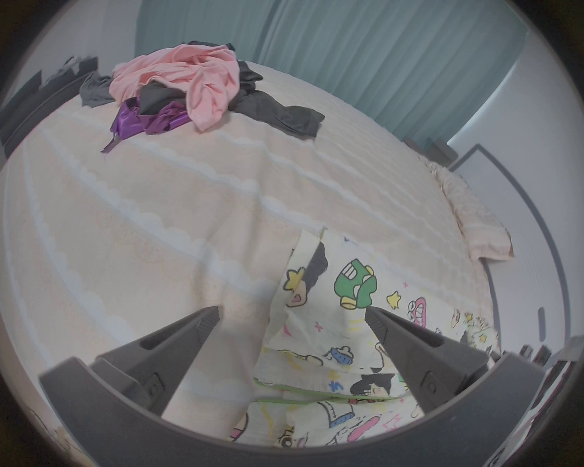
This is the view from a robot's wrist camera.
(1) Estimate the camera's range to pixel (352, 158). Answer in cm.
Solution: I'd estimate 28.6 cm.
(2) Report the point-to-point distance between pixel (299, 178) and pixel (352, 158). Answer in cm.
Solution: 17.2 cm or so.
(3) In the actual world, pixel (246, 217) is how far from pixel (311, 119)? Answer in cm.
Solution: 22.1 cm
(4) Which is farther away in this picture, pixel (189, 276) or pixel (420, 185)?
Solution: Pixel (420, 185) is the farther one.
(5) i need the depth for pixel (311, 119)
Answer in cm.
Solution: About 23.4 cm.
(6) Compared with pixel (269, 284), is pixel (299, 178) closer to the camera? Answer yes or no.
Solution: no
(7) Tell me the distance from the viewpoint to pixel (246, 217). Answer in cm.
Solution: That's 13.5 cm.
